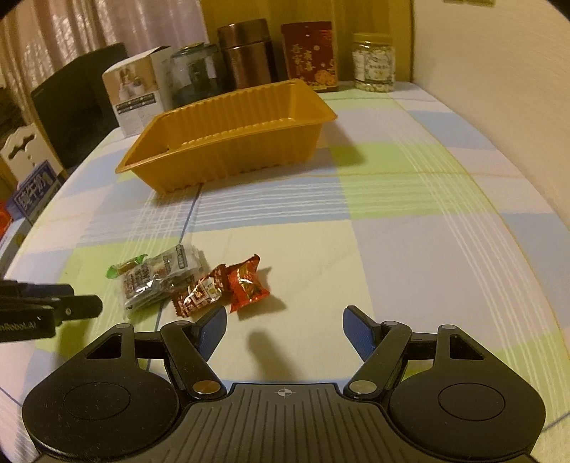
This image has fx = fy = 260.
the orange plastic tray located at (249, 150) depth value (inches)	12
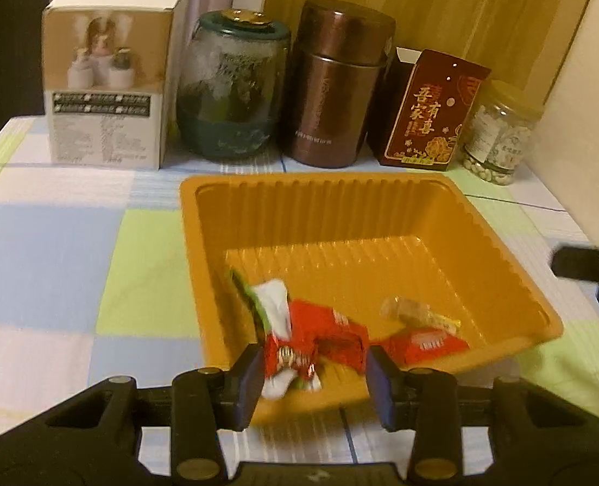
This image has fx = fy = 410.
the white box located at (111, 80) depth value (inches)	14
